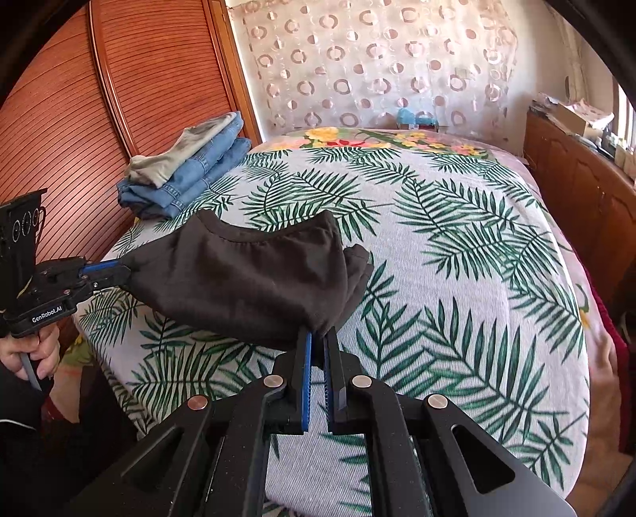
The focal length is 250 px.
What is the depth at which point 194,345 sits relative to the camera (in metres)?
0.197

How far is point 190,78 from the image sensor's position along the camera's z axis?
2.603ft

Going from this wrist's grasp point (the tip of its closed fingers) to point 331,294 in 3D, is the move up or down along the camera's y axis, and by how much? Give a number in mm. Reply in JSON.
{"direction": "up", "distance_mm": 27}

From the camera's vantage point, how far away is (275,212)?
29.9cm

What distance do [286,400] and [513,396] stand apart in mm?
151

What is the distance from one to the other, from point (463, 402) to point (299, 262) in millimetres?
140

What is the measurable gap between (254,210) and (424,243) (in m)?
0.209

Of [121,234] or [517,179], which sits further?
[121,234]

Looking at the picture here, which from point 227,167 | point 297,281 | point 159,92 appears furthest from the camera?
point 159,92

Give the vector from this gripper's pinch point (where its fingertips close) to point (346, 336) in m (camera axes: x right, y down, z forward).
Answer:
(0.021, 0.006, 0.046)

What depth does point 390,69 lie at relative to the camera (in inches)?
54.55

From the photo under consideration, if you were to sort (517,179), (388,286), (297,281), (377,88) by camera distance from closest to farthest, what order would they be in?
(297,281) → (388,286) → (517,179) → (377,88)

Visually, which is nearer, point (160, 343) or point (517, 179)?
point (160, 343)

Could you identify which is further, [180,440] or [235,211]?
[235,211]

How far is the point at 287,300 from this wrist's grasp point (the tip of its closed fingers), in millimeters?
31

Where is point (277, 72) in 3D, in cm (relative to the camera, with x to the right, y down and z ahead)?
(-33.0, -175.3, 165.8)

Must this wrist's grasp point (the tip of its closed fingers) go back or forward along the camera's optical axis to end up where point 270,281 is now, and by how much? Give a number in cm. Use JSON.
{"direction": "forward", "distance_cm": 2.6}

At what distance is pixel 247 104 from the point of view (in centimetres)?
190.6

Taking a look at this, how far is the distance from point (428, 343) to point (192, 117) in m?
1.248

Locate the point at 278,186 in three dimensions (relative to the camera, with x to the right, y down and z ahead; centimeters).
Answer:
(-5.3, -12.8, 34.6)

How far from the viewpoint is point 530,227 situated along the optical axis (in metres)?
0.208

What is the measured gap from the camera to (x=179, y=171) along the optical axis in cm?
34.7

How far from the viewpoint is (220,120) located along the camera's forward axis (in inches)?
16.02

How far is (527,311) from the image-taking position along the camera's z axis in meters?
0.152

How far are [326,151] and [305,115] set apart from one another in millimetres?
1935

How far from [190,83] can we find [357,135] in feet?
3.073

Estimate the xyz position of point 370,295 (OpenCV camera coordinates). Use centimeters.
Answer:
(4.2, 1.5, 19.5)
